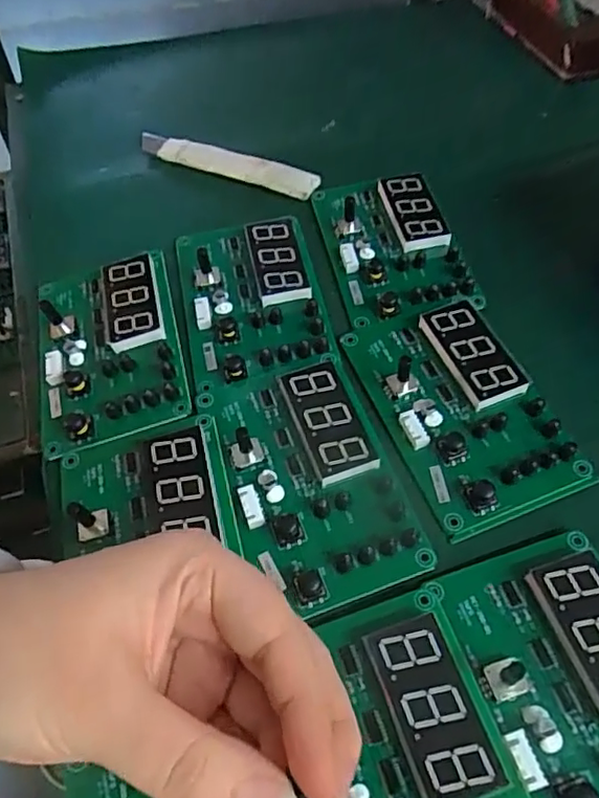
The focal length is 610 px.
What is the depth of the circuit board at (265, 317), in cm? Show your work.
Edges: (235, 227), (265, 373)
Real span: about 8.3 cm
Span in pixels = sqrt((265 - 235)^2 + (373 - 227)^2) = 149 px
Depth = focal length * real span / span in pixels = 610 * 8.3 / 149 = 34.0 cm
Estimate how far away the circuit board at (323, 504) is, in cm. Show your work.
Edges: (249, 377), (358, 601)
Real span: about 11.3 cm
Span in pixels = sqrt((358 - 249)^2 + (601 - 377)^2) = 249 px
Depth = focal length * real span / span in pixels = 610 * 11.3 / 249 = 27.7 cm
